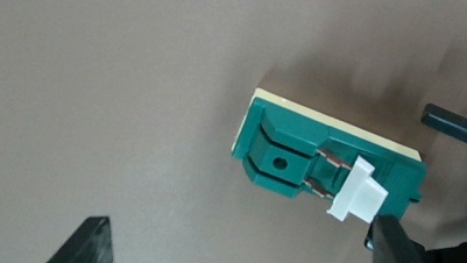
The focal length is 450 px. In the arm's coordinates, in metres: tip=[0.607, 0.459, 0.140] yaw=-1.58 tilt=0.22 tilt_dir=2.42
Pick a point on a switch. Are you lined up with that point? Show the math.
Switch: pixel (304, 153)
Where the gripper would land: (279, 112)
Gap right in the image ~ 0.016 m
Gap up in the image ~ -0.020 m
Image right, in the arm's axes = (cos(yaw), sin(yaw)) = (cos(-1.58), sin(-1.58)) = (-0.009, -1.000)
Image up, in the arm's axes = (-sin(yaw), cos(yaw)) = (1.000, -0.009)
Move = gap right * image right + gap up * image up = 0.016 * (-0.009, -1.000) + (-0.020) * (1.000, -0.009) = (-0.020, -0.016) m
Target = tip + move = (0.607, 0.459) + (-0.020, -0.016) = (0.587, 0.443) m
Length of the move = sqrt((-0.020)**2 + (-0.016)**2) = 0.026 m
Lined up (within 0.02 m)? 0.026 >= 0.02, so no
